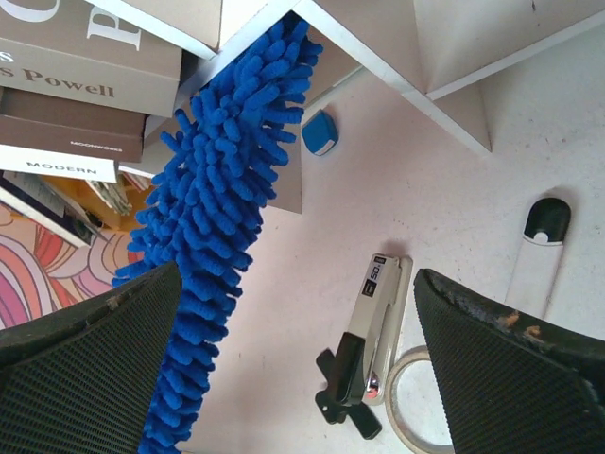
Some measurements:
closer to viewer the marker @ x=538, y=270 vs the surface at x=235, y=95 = surface at x=235, y=95
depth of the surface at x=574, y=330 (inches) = 10.7
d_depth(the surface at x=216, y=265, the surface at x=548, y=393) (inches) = 5.4
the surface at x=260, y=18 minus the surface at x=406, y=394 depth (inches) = -6.6
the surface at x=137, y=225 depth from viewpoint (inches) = 31.3
